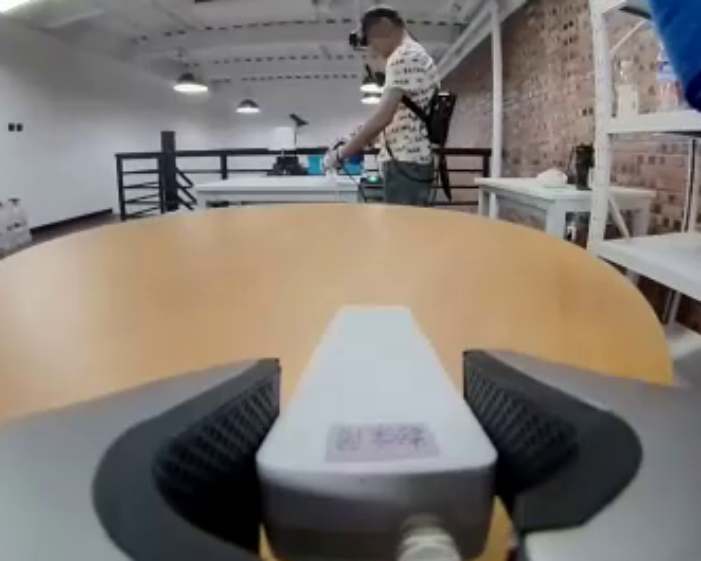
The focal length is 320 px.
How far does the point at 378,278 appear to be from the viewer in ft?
1.502

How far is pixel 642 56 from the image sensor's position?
104.5cm

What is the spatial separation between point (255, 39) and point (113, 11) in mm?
1828

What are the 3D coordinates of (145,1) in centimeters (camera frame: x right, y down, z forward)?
(-218.4, -269.5, 212.5)

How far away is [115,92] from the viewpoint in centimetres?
328.4

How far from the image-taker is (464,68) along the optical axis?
346.6 centimetres

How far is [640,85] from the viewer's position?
1136 mm

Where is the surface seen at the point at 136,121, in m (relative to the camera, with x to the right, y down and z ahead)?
(-3.166, -2.140, 3.756)

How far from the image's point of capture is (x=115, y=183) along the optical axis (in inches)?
147.29

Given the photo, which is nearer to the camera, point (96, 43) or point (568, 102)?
point (568, 102)

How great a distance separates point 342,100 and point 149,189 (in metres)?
2.916

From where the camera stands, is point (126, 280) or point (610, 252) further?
point (610, 252)

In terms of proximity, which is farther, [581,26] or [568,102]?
[568,102]

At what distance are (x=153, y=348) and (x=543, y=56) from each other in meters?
3.042

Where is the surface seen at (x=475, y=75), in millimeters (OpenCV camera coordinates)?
(1552, -2452, 3194)

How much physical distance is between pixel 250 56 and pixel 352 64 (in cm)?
154.4

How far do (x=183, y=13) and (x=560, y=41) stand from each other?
4.070m

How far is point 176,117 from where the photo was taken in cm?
440.0

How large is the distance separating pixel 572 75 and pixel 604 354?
2463 mm

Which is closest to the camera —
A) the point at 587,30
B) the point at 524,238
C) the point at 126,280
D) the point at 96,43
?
the point at 126,280

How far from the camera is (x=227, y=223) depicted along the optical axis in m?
0.740

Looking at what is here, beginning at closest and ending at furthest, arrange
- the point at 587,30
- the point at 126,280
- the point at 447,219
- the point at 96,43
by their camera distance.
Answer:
1. the point at 126,280
2. the point at 447,219
3. the point at 587,30
4. the point at 96,43

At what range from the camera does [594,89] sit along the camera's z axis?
59.96 inches
